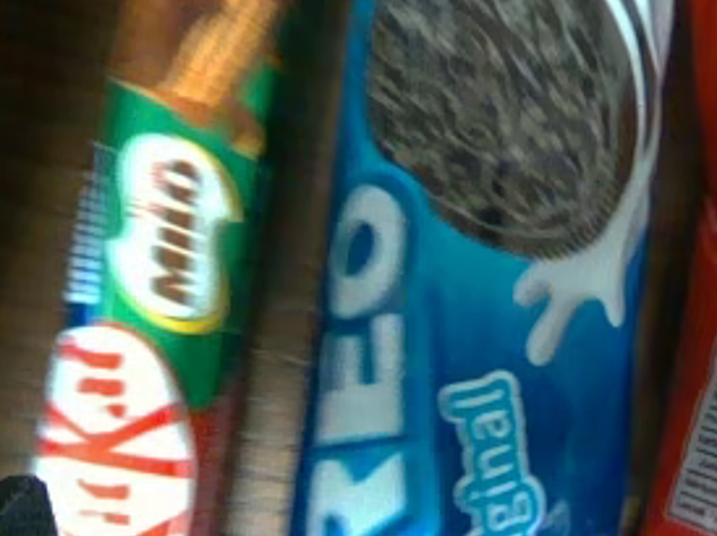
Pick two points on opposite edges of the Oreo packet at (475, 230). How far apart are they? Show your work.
True span: about 4.1 cm
Endpoints: (332, 215), (642, 248)
Span in pixels = sqrt((642 - 332)^2 + (248 - 215)^2) = 312 px
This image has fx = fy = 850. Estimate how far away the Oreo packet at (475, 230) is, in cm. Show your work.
Distance = focal length * true span / span in pixels = 850 * 4.1 / 312 = 11.2 cm
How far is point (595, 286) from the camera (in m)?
0.11
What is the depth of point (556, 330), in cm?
10.4
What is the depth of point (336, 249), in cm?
11.4
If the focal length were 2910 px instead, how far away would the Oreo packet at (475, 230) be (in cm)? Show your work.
Distance = focal length * true span / span in pixels = 2910 * 4.1 / 312 = 38.2 cm
